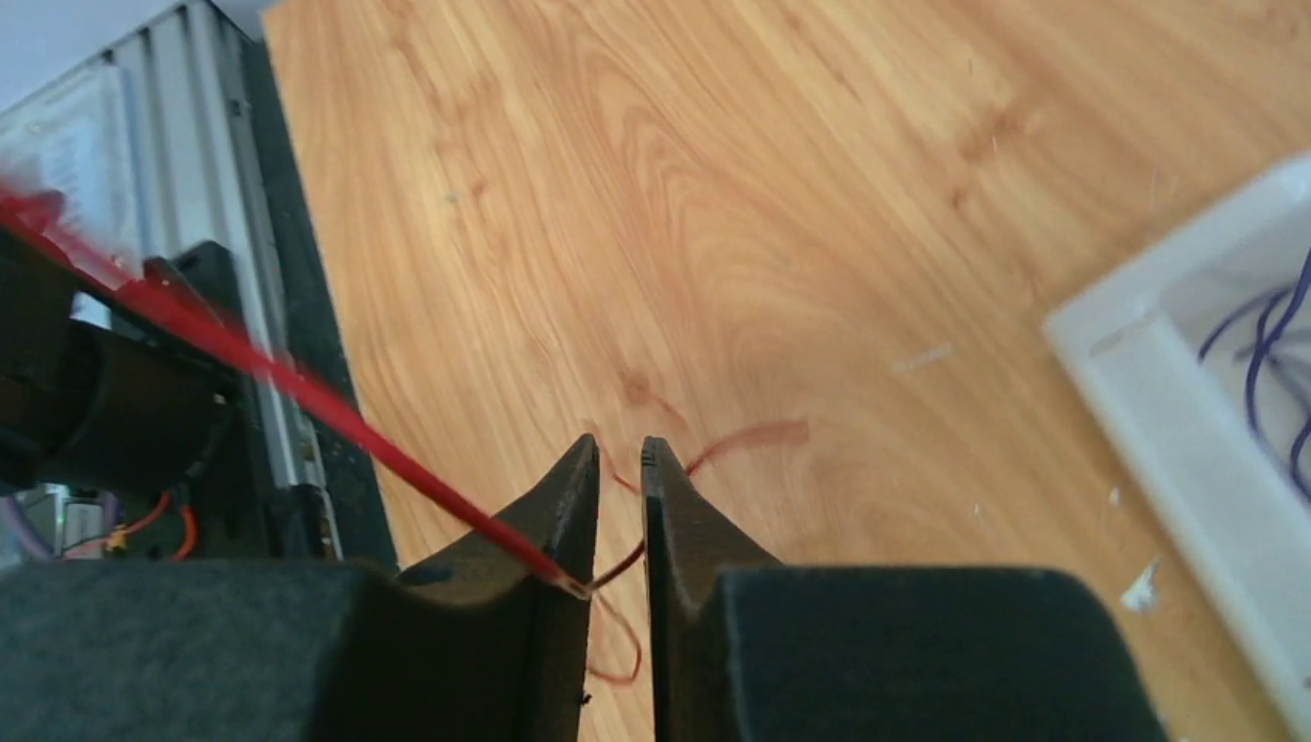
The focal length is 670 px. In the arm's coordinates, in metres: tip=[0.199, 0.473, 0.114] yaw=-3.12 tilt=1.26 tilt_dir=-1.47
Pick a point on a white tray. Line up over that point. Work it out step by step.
White tray: pixel (1126, 333)
Going straight down, the gripper lands at: (701, 522)
Error right in the picture ~ 0.127 m
Error up in the picture ~ 0.039 m
Picture right, in the arm's axes = (cos(yaw), sin(yaw)) = (cos(-3.12), sin(-3.12)) = (-1.000, -0.022)
Picture up, in the arm's axes = (-sin(yaw), cos(yaw)) = (0.022, -1.000)
Move = error right * picture right + error up * picture up = 0.127 * (-1.000, -0.022) + 0.039 * (0.022, -1.000) = (-0.126, -0.042) m
New position = tip + move = (0.199, 0.473) + (-0.126, -0.042) = (0.073, 0.431) m
Length of the move = sqrt((-0.126)**2 + (-0.042)**2) = 0.133 m
Already lined up (within 0.02 m)? 0.133 >= 0.02, so no
